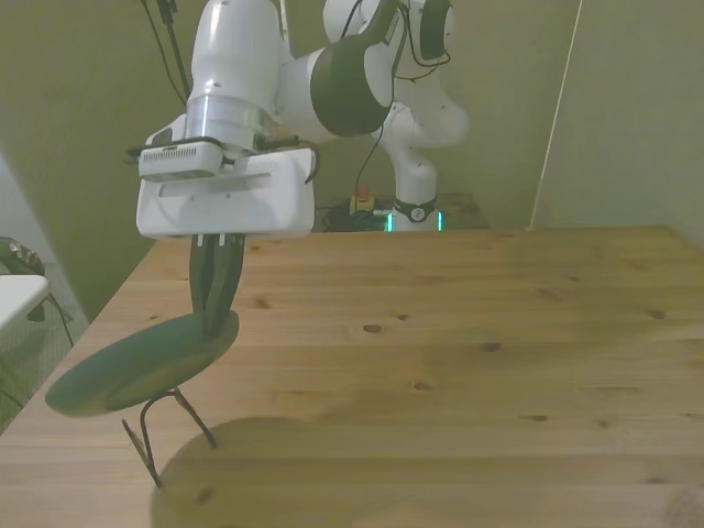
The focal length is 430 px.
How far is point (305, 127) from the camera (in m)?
0.468
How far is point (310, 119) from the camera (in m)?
0.455
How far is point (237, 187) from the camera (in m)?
0.393
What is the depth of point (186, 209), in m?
0.414
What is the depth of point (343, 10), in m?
0.574
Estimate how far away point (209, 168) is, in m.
0.410
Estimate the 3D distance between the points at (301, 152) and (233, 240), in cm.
10.3
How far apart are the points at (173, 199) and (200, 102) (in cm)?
9.8
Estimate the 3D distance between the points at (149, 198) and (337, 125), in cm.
20.9
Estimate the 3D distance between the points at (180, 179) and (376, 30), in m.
0.261
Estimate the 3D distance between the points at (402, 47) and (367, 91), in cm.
13.8
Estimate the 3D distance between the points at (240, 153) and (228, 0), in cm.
14.8
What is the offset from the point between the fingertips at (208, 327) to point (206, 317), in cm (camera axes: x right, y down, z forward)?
0.2, -1.1, -1.1
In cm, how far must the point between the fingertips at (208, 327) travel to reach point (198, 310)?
1.9
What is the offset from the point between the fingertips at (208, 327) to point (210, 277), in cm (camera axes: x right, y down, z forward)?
0.4, -4.7, -0.6
